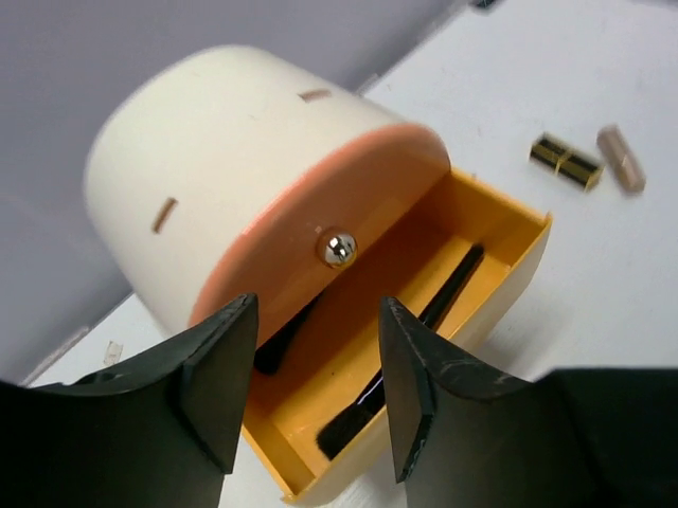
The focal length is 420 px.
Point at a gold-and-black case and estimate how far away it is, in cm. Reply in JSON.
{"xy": [565, 162], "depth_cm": 44.4}
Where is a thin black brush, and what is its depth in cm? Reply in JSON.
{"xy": [440, 296], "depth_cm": 29.5}
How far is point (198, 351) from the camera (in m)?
0.090
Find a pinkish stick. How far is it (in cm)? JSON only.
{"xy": [620, 159], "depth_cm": 43.2}
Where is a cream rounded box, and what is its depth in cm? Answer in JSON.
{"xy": [212, 159], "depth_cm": 22.4}
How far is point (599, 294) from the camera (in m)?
0.387
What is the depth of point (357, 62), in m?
0.602
